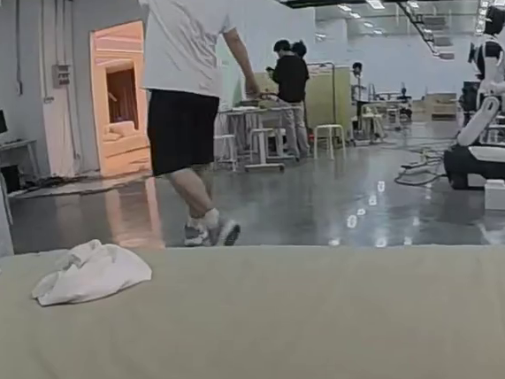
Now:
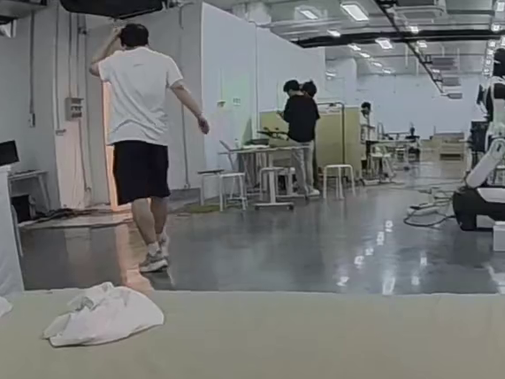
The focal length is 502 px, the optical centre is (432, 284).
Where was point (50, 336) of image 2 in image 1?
[38, 296]
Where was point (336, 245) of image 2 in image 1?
[327, 205]
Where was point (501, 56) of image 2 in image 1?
[493, 14]
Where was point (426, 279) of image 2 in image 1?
[418, 238]
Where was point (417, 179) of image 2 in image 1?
[408, 139]
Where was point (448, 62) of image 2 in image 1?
[440, 22]
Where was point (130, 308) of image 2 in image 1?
[117, 265]
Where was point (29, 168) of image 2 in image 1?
[17, 138]
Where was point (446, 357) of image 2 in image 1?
[433, 305]
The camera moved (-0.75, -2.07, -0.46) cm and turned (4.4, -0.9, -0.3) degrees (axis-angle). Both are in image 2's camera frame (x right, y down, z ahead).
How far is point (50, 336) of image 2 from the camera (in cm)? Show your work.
Same point in image 1: (38, 296)
Lens distortion: too large to triangulate
Estimated depth ≈ 77.8 cm
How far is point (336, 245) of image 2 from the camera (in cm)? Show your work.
Same point in image 1: (327, 205)
Lens distortion: small
Without the rotation = (327, 205) rotated by (-4.4, 0.9, 0.3) degrees = (336, 244)
Shift in y = 244 − 245 = -1 px, too small to triangulate
Estimated depth ≈ 388.0 cm
